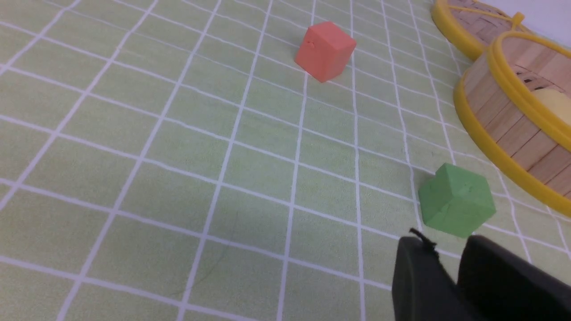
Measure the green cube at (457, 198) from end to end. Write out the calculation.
True size: about 4.7 cm
Edge pixels: (445, 232), (468, 171)
Size in pixels = sqrt((468 - 445)^2 + (232 - 171)^2) = 65 px
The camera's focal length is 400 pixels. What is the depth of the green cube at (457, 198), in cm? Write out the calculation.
Distance = focal length * true size / size in pixels = 400 * 4.7 / 65 = 28.9 cm
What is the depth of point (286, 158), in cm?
28.4
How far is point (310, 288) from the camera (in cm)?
22.4
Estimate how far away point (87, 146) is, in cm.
23.2
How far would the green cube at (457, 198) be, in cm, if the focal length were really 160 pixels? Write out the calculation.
Distance = focal length * true size / size in pixels = 160 * 4.7 / 65 = 11.6 cm
